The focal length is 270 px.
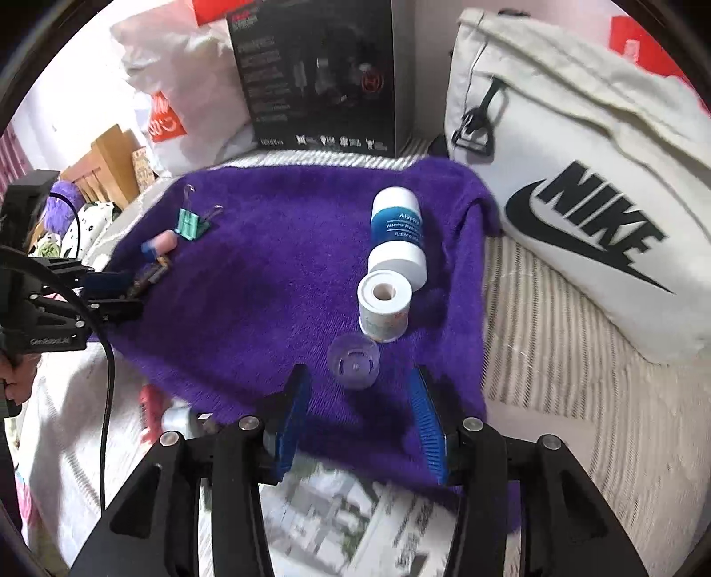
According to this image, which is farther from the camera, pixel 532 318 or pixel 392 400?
pixel 532 318

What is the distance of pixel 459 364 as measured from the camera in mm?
118

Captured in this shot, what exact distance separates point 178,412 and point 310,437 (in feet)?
0.264

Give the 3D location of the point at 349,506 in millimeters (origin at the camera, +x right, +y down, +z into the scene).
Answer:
(-6, 104, 111)

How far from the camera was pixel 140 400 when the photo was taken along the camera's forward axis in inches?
5.14

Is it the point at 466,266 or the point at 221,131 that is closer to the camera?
the point at 466,266

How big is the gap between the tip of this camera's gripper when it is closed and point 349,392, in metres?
0.020

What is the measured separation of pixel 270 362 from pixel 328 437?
59 millimetres

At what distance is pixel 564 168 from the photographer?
12.6cm

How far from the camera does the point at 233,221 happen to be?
23.9 centimetres

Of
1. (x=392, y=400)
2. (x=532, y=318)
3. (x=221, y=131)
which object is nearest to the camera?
(x=392, y=400)

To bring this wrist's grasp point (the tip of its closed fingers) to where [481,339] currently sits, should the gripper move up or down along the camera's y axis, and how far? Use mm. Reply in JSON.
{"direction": "up", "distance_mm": 19}

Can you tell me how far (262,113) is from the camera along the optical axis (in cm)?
29.0

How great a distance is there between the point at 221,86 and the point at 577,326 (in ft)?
1.548

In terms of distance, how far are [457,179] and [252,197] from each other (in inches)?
7.71

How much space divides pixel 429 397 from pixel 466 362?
1.52 inches

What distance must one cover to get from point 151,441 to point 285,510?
0.309ft

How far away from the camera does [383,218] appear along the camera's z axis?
0.172 meters

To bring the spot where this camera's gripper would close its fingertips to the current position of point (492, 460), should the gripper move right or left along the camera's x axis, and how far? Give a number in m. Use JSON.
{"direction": "right", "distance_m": 0.032}

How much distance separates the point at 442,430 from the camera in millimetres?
70

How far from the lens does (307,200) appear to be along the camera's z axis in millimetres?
236

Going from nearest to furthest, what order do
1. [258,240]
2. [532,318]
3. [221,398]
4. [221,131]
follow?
[221,398] → [532,318] → [258,240] → [221,131]

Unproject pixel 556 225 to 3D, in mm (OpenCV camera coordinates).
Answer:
(137, -54, 152)

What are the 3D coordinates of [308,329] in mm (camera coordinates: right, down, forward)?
(-33, 17, 167)

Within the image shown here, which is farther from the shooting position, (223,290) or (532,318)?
(223,290)

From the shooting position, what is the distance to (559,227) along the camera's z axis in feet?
0.495

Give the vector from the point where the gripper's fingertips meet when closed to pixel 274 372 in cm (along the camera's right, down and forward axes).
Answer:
(-5.2, 0.5, 2.3)
